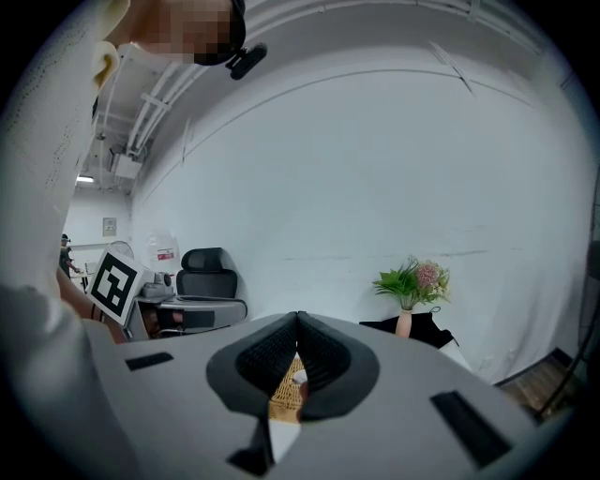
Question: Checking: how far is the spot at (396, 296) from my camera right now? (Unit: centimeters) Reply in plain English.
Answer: The spot at (396, 296) sits 51.6 centimeters from the camera.

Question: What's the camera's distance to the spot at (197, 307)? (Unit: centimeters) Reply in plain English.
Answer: The depth of the spot at (197, 307) is 13.2 centimeters.

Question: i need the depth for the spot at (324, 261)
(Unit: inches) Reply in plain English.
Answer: From the lens, the spot at (324, 261) is about 24.8 inches away.

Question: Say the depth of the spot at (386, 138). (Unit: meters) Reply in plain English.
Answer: The spot at (386, 138) lies at roughly 0.498 meters from the camera.

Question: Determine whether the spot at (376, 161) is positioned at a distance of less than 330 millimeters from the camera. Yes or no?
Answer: No.

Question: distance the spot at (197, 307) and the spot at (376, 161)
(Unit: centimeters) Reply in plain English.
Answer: The segment joining the spot at (197, 307) and the spot at (376, 161) has a length of 73.7 centimeters.

